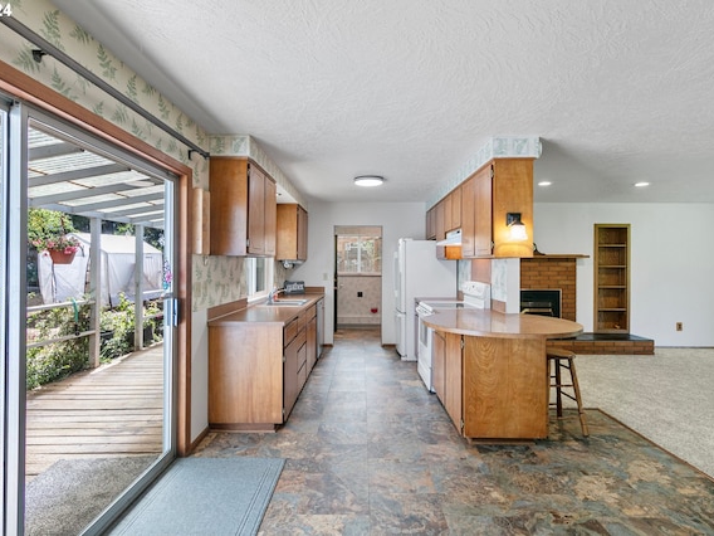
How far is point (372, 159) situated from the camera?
3.53 meters

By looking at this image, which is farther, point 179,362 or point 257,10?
point 179,362

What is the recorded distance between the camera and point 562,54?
5.77 feet

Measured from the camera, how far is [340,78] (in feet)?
6.57

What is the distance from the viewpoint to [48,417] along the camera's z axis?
1.90 m

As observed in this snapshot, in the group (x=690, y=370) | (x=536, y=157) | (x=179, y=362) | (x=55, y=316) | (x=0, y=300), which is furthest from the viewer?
(x=690, y=370)

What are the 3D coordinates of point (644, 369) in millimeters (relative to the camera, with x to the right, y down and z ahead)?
(3733, 1314, 4675)

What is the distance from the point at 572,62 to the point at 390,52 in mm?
936

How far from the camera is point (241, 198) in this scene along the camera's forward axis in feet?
9.52

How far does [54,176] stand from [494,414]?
3003 millimetres

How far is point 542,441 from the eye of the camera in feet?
8.92

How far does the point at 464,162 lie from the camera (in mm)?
3632

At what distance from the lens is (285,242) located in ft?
16.5

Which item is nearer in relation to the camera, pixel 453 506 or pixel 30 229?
pixel 30 229

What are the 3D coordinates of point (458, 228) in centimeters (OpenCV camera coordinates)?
(110, -43, 389)

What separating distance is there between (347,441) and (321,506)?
0.74 meters

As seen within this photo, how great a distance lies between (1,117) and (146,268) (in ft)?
3.87

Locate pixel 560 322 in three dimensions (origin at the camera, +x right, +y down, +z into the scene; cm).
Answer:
(160, 43, 283)

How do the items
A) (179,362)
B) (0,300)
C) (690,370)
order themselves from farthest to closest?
(690,370)
(179,362)
(0,300)

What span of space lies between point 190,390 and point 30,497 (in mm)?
934

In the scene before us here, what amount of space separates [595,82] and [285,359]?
2801mm

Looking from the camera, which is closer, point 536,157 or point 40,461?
point 40,461

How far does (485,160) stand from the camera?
10.1 feet
